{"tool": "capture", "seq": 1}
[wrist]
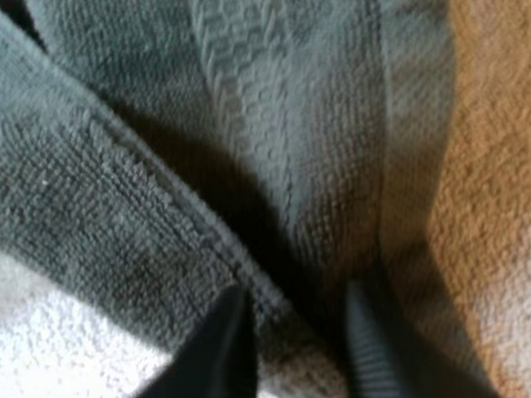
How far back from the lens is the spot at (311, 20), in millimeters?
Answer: Estimated at 124 mm.
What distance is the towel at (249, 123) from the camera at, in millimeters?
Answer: The towel at (249, 123) sits about 129 mm away.
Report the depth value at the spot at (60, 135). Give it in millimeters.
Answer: The depth is 132 mm.
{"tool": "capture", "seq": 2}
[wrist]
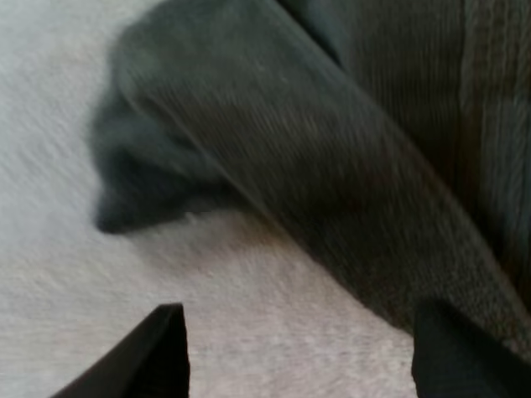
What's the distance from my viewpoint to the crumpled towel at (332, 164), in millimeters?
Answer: The depth is 192 mm.
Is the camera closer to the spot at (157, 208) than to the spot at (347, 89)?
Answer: No
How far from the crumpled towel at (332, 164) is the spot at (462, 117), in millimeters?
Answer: It's about 49 mm.
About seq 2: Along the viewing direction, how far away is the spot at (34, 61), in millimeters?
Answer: The depth is 260 mm.
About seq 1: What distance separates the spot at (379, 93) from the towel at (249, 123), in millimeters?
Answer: I'd say 33 mm.
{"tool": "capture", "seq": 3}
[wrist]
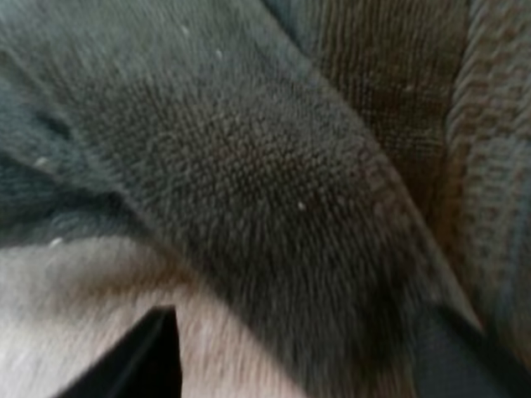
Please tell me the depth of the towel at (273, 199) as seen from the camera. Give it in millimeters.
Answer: Somewhere near 128 mm.
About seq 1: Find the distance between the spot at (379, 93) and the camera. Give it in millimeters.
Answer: I'd say 120 mm.
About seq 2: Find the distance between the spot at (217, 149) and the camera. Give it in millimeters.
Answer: I'd say 205 mm.
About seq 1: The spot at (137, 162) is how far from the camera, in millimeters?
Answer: Looks like 127 mm.
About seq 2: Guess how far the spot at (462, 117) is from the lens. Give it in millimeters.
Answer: 187 mm or so.
